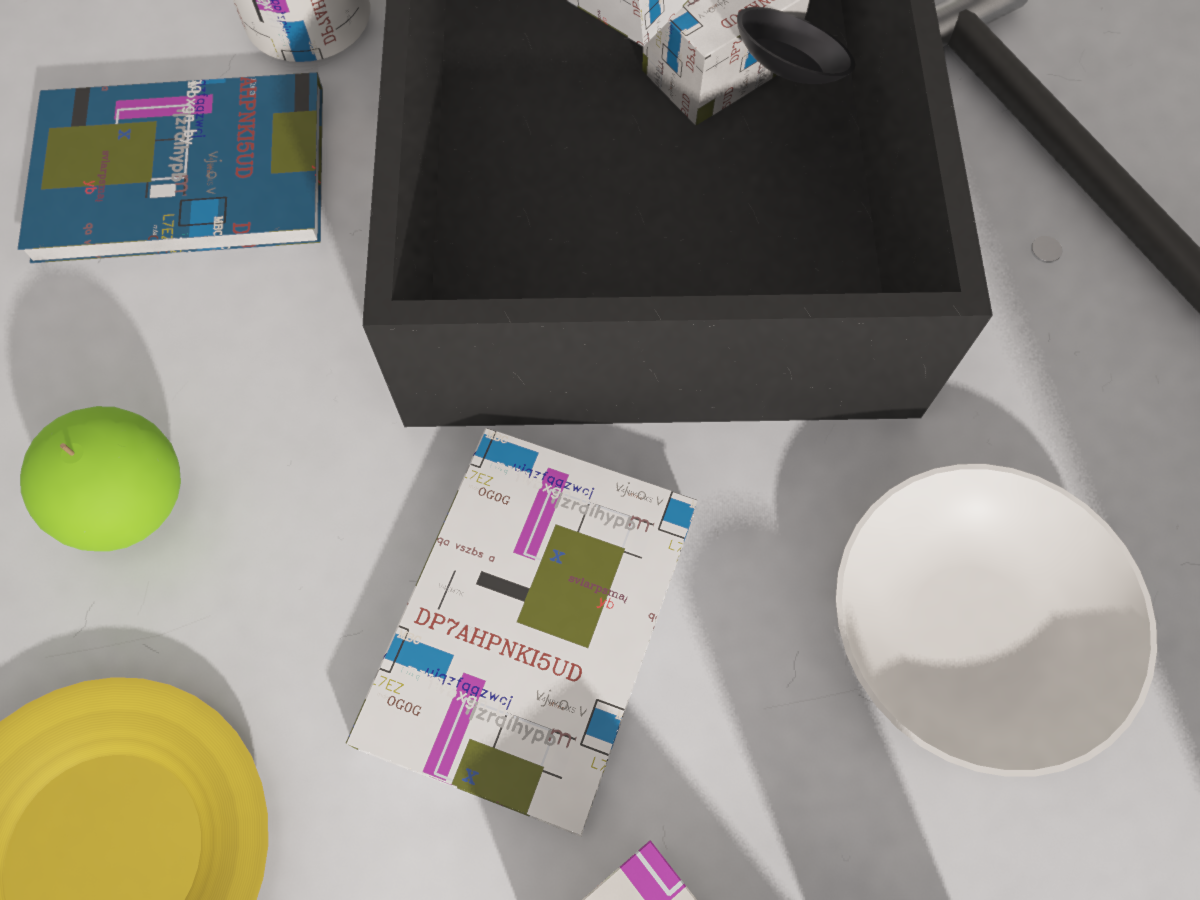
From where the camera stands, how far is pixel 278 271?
0.65 metres

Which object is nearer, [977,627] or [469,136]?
[977,627]

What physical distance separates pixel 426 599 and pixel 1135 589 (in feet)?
1.20

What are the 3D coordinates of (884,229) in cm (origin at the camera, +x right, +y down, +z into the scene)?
(17.1, -13.3, 63.7)

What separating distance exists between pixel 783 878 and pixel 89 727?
0.36 m

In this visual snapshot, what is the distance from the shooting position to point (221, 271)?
651 mm

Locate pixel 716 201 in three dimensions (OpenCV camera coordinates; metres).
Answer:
(0.074, -0.157, 0.669)

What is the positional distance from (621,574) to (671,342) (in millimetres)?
125

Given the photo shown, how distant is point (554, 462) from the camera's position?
1.897 ft

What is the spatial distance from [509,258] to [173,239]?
0.20 m

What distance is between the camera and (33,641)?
0.56m

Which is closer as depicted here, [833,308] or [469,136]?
[833,308]

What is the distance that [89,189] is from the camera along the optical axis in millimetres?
655

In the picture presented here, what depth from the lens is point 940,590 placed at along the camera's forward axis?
572 mm

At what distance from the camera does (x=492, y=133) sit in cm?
68.8

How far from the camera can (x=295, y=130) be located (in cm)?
67.3

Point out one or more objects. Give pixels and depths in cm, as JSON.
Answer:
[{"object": "book", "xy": [526, 630], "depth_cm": 54.3}]
